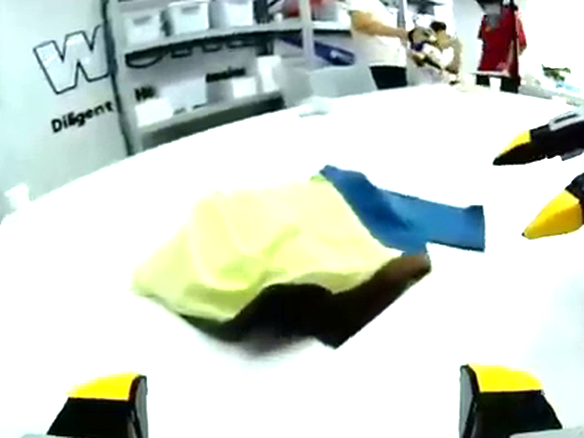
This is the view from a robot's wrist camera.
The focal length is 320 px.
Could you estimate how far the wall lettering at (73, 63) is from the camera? 1.79 metres
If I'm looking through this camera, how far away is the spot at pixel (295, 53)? 2.97 metres
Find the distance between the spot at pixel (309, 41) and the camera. 2.31 metres
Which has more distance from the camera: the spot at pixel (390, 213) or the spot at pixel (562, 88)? the spot at pixel (562, 88)
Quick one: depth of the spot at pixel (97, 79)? 1.96 metres
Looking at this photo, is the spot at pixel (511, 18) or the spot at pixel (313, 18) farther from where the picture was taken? the spot at pixel (313, 18)
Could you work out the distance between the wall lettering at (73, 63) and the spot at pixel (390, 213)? 2.61 metres
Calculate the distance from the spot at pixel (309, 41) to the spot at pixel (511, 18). 1.60 metres
